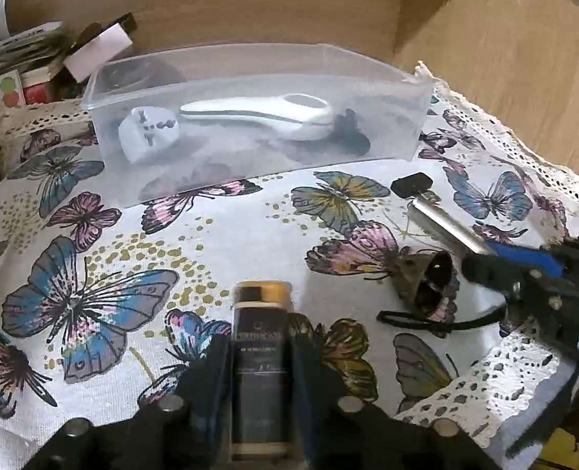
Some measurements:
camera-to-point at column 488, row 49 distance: 320 mm
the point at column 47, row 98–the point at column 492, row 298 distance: 397 mm
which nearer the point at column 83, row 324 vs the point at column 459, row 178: The point at column 83, row 324
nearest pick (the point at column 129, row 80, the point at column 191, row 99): The point at column 191, row 99
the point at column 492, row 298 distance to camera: 157 mm
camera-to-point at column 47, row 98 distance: 219 mm
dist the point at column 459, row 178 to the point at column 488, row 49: 248 mm
